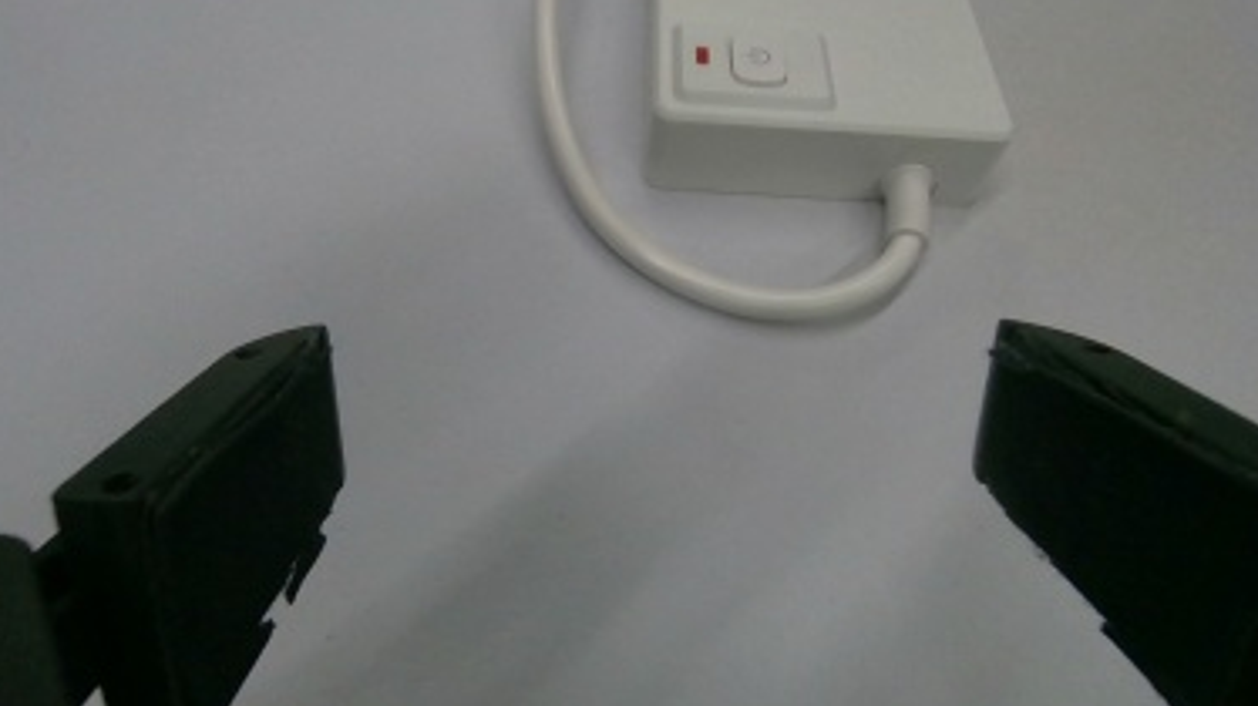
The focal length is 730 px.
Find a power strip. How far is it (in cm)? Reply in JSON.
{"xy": [825, 85], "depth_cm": 17.4}
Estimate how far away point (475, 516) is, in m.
0.145
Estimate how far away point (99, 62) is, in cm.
21.2
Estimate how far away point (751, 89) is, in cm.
17.2
